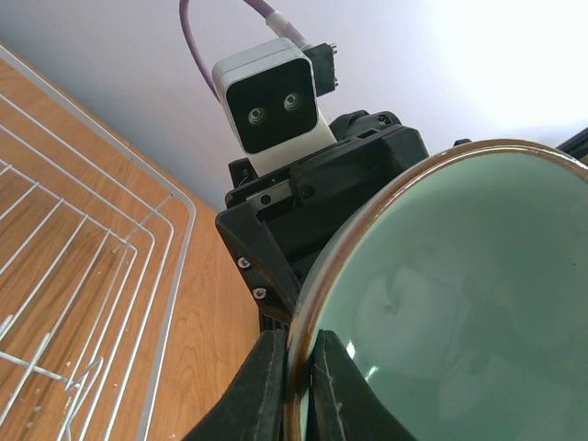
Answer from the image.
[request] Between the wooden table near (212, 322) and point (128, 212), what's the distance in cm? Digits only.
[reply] 20.3
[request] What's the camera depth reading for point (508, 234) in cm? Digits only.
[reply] 12.3
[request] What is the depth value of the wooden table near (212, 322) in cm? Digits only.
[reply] 52.7
